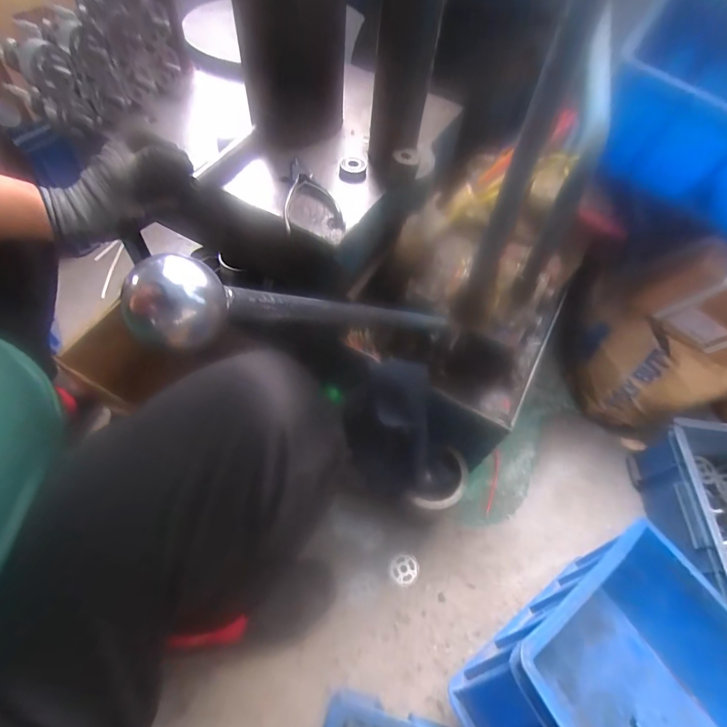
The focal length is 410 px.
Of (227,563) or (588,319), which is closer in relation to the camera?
(227,563)

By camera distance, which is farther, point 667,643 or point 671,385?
point 671,385

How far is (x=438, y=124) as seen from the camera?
0.56 meters

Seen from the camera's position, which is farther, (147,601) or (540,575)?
(540,575)

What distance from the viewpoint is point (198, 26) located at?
65.7 cm

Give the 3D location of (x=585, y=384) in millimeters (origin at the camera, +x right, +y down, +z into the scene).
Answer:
(441, 42, 817)

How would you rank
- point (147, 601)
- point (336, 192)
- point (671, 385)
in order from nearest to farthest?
point (147, 601), point (336, 192), point (671, 385)

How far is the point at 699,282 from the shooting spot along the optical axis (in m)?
0.62

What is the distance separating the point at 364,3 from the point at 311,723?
1.05 m

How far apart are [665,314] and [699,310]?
0.04 meters

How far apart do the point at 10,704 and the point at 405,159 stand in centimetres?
57.6

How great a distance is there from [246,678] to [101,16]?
85.0 cm

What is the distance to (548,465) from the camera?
2.591 feet

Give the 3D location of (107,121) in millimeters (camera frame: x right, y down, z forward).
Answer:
(-317, -300, 510)

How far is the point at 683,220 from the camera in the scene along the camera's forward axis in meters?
0.59

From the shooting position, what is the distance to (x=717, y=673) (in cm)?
58.4

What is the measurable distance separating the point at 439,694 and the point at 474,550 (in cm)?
20.9

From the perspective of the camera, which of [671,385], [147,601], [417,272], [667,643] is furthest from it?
[671,385]

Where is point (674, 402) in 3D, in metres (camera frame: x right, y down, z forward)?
(0.563, 0.071, 0.746)

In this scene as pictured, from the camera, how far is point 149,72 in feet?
1.71

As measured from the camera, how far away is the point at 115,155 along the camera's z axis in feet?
1.47

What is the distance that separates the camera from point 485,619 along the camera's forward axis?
648 mm

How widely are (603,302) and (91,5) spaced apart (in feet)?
2.64
